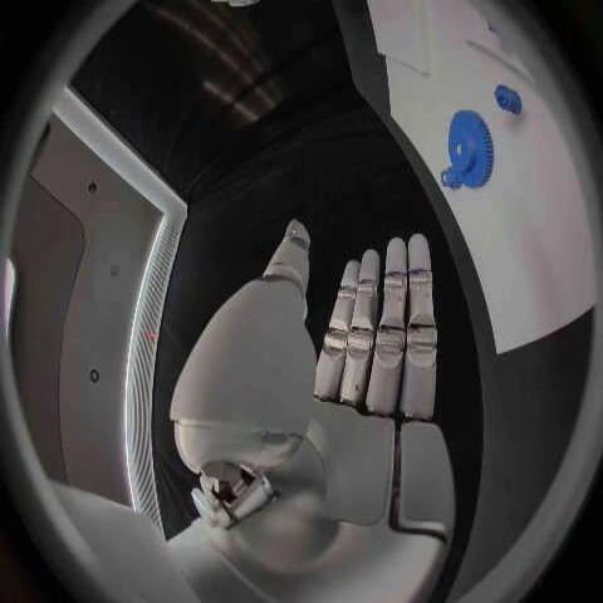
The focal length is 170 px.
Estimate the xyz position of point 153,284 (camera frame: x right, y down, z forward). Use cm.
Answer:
(-130.6, -12.0, 114.5)

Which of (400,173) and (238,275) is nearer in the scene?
(400,173)

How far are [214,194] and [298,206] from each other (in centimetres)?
93.9

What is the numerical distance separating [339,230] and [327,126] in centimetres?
70.7

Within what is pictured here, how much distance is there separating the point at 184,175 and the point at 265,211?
1059mm

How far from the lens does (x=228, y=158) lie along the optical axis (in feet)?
3.876

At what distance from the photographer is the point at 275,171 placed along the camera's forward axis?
96.6 centimetres

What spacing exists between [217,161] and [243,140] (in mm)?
286

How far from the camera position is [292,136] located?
100.3 centimetres

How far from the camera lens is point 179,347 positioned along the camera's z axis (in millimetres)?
1004

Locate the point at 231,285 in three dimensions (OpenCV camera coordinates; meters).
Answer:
(-0.393, -0.070, 0.883)

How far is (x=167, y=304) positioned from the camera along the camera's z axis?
1.194 metres

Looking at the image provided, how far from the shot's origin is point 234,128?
3.194ft

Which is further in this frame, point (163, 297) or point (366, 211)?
point (163, 297)

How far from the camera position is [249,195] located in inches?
40.06

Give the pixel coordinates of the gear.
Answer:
[471, 150]

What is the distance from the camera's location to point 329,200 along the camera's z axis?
0.749 meters

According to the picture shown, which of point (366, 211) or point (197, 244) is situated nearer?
point (366, 211)
